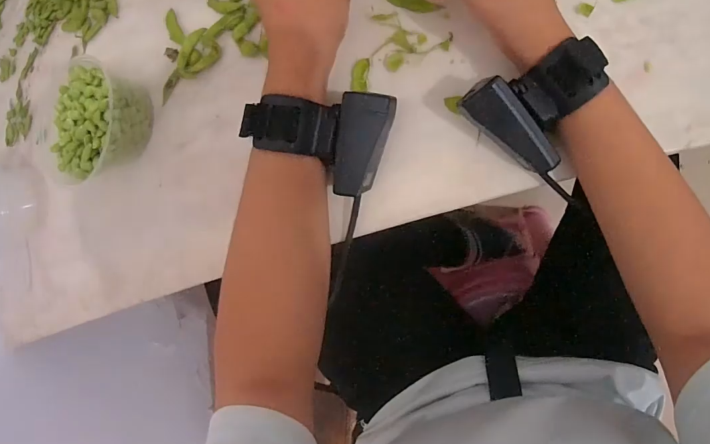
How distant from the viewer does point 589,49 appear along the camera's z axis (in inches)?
7.85

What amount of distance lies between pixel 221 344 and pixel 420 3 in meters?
0.28

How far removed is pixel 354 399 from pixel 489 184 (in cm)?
34.4

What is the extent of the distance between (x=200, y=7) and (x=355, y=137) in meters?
0.20

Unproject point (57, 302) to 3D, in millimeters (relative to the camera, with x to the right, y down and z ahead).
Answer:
(-396, 91, 430)

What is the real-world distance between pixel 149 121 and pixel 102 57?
0.11 meters

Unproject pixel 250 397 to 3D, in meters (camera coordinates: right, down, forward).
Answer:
(-0.076, 0.121, 0.266)

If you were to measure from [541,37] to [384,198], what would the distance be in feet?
0.52

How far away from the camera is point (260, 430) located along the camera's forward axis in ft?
0.79

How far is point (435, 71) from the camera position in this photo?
0.28m

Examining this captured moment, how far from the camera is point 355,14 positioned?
0.945 feet

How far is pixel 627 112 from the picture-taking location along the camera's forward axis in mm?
207

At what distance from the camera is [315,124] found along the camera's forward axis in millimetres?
257

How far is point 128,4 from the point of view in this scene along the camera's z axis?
338 millimetres

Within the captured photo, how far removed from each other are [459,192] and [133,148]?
28.1cm

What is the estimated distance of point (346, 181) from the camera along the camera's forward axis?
0.885ft

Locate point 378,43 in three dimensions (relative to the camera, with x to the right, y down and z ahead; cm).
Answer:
(1.5, -13.2, 28.4)

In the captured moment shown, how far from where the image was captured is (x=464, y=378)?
0.39 m
